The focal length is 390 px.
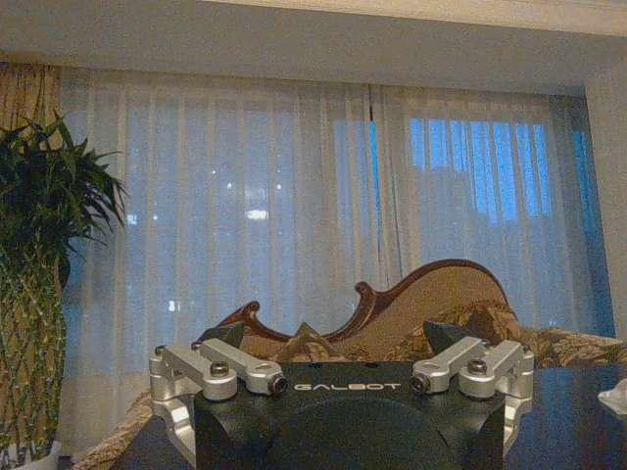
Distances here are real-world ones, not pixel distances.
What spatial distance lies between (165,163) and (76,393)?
148.8 cm

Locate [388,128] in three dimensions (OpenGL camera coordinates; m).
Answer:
(0.544, 0.822, -2.852)

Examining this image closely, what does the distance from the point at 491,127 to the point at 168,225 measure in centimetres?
250.6

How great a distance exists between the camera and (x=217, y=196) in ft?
8.450

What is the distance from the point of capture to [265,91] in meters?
2.679

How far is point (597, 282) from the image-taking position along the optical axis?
289.0cm

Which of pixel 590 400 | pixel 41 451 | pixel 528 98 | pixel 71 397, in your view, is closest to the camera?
pixel 590 400

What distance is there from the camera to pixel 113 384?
2298 millimetres

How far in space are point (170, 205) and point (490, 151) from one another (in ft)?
7.822

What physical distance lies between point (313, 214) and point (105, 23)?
1.579 m

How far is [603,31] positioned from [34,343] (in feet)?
10.511

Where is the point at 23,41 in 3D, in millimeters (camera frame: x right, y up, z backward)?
(-1560, 1061, -2051)

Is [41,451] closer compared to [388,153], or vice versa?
[41,451]

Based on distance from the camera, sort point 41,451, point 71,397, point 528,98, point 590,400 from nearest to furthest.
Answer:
point 590,400, point 41,451, point 71,397, point 528,98

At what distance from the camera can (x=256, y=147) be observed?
2644mm

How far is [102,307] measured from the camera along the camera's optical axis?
2348mm

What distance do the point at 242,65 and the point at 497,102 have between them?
6.557ft

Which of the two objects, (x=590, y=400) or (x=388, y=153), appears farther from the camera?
(x=388, y=153)

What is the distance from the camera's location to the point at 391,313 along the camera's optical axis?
78.29 inches

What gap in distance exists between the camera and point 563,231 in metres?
2.950

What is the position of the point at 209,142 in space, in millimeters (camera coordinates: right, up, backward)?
(-710, 655, -2592)

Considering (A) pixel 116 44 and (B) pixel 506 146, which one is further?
(B) pixel 506 146

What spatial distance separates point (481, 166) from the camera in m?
2.945
